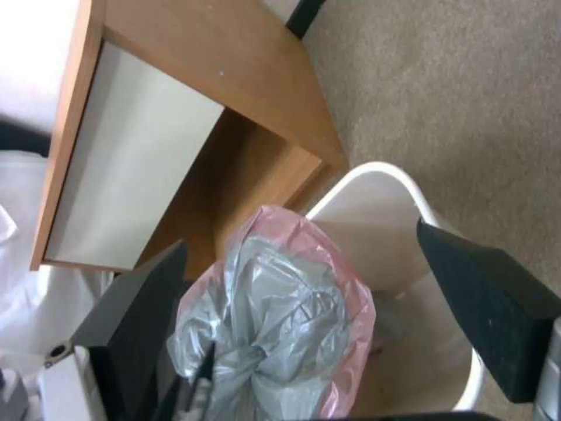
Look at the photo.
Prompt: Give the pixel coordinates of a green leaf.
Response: not in view

Prompt: Locate any bag with one point.
Response: x=274, y=298

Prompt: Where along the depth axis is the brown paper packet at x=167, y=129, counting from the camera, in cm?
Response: not visible

